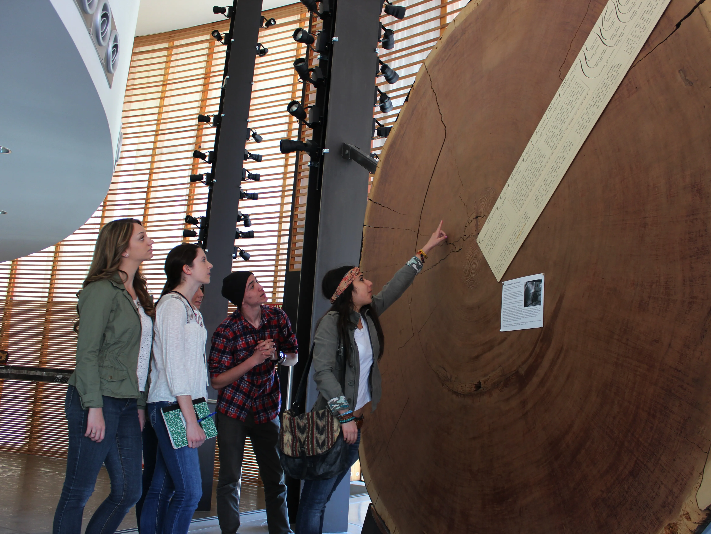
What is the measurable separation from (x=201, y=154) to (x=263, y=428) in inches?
127

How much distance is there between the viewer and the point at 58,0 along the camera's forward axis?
6.71 feet

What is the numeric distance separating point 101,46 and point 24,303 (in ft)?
21.8

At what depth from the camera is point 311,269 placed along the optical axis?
126 inches

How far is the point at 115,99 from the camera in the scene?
321 cm

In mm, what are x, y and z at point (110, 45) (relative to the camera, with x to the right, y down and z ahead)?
(-1233, -1112, 2806)

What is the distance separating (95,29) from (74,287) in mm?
6212

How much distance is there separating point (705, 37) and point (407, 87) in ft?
12.0

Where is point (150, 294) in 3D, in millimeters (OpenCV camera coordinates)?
(-2484, 331, 6765)

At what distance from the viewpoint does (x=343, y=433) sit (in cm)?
165

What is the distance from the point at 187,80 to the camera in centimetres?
789

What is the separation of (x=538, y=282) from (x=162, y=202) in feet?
24.2

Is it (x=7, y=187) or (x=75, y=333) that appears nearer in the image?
(x=7, y=187)

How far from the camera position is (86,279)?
1.71 meters

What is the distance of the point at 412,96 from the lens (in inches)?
65.5

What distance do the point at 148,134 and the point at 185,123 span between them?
584mm

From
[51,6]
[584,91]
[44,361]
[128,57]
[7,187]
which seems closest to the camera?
[584,91]

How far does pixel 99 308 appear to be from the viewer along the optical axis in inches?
68.9

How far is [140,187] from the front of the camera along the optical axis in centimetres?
787

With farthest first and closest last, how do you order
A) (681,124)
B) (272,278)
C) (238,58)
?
1. (272,278)
2. (238,58)
3. (681,124)

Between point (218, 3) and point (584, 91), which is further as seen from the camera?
point (218, 3)

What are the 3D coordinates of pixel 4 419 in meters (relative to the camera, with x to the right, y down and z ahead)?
(-4.85, 2.10, 7.75)

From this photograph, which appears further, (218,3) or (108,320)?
(218,3)
